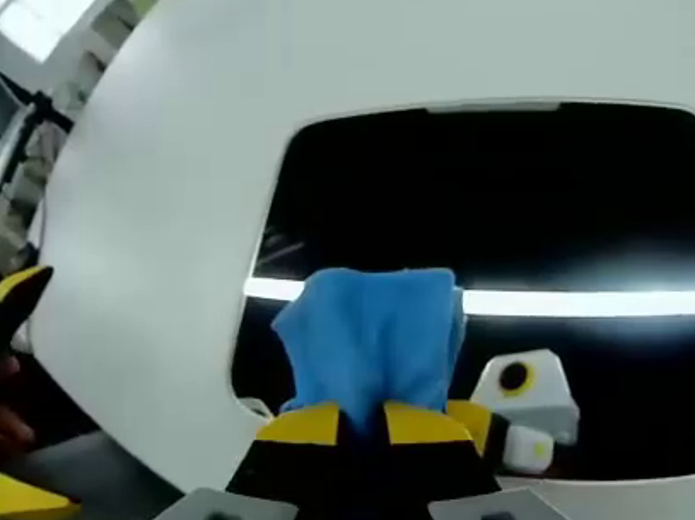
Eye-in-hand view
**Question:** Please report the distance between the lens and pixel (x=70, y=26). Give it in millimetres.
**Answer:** Around 2733 millimetres.

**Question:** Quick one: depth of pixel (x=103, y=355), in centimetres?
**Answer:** Approximately 23.4 centimetres.

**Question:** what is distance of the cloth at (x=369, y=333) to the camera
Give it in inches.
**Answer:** 4.4 inches from the camera.

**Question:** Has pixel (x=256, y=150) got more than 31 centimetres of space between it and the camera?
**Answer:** No

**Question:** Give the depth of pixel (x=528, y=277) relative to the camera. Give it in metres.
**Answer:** It's about 0.123 metres away.

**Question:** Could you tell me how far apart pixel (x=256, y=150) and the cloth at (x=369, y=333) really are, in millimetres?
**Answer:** Close to 157 millimetres.

